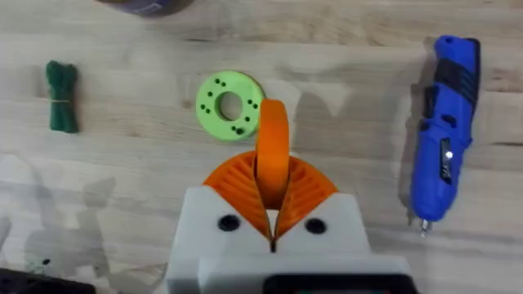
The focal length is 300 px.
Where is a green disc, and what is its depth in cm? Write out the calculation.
Pixel: (227, 81)
Opposite edges: (221, 138), (235, 72)
Apparent size = √((235 − 221)² + (138 − 72)²) = 67 px
Real size ≈ 8.6 cm
Depth = focal length × real size / apparent size = 300 × 8.6 / 67 = 38.5 cm
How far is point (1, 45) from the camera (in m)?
0.442
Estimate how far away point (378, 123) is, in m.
0.370
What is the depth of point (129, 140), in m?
0.428
